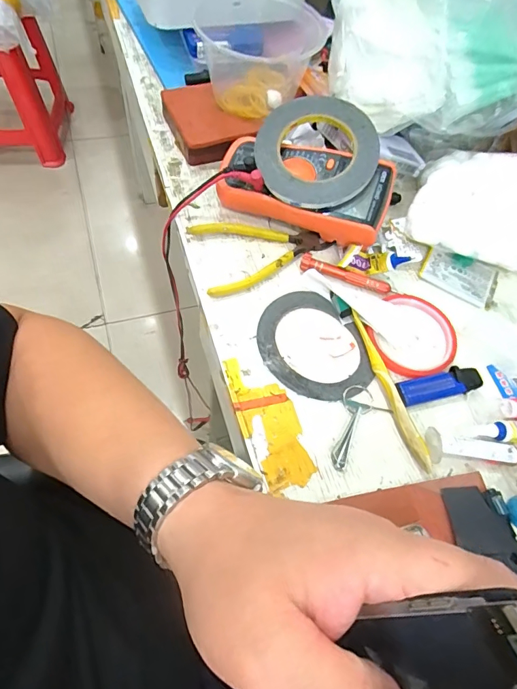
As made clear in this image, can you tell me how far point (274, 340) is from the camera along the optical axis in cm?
41.0

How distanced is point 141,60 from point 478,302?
21.93 inches

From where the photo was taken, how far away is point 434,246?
48.3cm

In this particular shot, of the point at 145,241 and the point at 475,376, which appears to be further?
the point at 145,241

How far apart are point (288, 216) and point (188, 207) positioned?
0.113 m

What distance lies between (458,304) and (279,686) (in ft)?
1.345

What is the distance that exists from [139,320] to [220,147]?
34.54 inches

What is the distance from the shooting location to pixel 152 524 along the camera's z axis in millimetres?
200

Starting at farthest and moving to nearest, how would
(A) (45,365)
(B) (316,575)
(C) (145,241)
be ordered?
(C) (145,241) → (A) (45,365) → (B) (316,575)

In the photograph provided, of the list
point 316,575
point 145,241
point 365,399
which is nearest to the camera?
point 316,575

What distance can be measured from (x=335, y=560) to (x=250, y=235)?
14.68 inches

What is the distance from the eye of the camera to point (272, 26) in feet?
1.993

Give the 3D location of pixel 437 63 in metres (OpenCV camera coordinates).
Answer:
(0.179, -0.282, 0.427)

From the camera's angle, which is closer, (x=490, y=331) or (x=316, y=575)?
(x=316, y=575)

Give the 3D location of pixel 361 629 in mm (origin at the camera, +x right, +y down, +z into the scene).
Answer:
(40, 110, 164)

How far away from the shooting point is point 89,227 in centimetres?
152.7

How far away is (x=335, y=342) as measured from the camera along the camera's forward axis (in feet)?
1.367

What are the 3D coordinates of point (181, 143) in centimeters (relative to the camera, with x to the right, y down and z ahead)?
(-9.6, -25.1, 53.2)

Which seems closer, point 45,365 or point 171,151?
point 45,365

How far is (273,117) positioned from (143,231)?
111.4 cm

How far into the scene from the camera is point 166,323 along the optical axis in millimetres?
1280

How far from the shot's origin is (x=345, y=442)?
0.364m

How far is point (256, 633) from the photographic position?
0.475 ft
